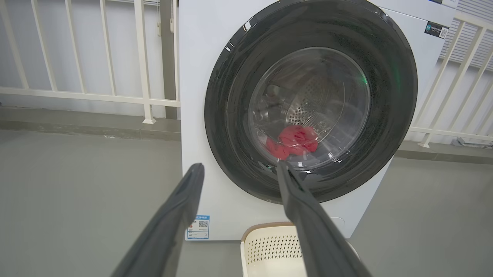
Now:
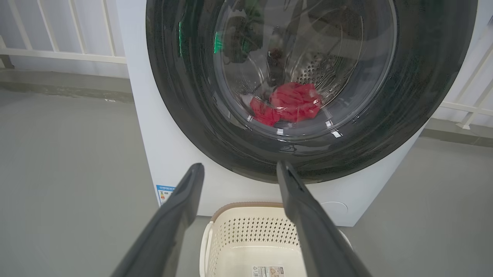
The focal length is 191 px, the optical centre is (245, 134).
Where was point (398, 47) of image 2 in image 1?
[372, 104]
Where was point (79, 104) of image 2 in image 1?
[77, 141]
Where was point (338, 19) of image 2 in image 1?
[330, 83]
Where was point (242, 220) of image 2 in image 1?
[262, 239]
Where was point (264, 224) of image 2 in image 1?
[280, 241]
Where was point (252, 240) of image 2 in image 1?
[270, 258]
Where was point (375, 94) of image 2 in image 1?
[360, 133]
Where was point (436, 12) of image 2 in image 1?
[394, 83]
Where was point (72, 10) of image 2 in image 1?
[77, 54]
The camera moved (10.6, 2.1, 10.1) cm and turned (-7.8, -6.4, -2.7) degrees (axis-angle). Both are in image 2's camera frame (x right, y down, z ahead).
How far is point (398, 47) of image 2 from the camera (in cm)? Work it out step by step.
Match in image 1: (372, 104)
Lens distortion: too large to triangulate
Depth by eye ~ 27.0 cm
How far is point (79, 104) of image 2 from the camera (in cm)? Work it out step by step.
Match in image 1: (77, 141)
Lens distortion: too large to triangulate
Depth by eye ~ 104.1 cm
